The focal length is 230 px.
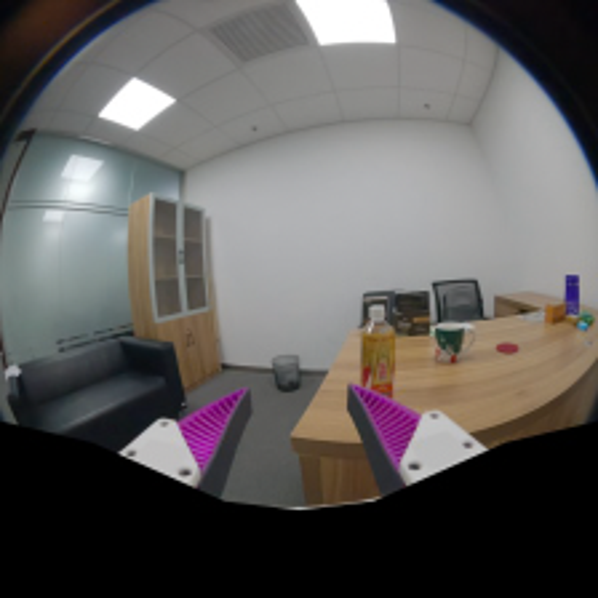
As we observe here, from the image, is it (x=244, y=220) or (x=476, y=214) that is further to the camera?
(x=244, y=220)

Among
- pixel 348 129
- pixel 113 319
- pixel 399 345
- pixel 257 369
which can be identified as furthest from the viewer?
pixel 257 369

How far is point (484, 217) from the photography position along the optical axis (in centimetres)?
156.7

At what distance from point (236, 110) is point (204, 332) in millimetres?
2162

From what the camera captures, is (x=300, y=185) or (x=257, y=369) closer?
(x=300, y=185)

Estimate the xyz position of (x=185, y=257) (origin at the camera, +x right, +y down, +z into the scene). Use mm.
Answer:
(-1085, -378, 1995)

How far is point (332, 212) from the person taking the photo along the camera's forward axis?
198.8cm

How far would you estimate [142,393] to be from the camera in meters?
1.098

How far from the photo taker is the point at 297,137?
1.959 metres

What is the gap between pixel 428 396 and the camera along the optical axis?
0.379m

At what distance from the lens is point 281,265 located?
7.170 ft

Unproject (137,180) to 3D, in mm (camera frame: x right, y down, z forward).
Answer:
(-1637, -1180, 1667)

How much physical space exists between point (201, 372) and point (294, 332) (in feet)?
3.475

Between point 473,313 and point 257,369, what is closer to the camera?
point 473,313

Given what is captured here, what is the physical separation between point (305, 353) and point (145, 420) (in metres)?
1.574

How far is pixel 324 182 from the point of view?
6.448 feet

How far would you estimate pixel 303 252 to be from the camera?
83.09 inches

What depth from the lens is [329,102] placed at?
57.53 inches

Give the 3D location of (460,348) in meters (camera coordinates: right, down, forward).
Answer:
(0.422, 0.134, 0.497)

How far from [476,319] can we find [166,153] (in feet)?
10.495

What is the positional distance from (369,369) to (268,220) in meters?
2.007

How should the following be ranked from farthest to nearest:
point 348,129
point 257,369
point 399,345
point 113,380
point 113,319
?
point 257,369 → point 348,129 → point 113,319 → point 113,380 → point 399,345

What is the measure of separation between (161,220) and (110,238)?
54.2cm
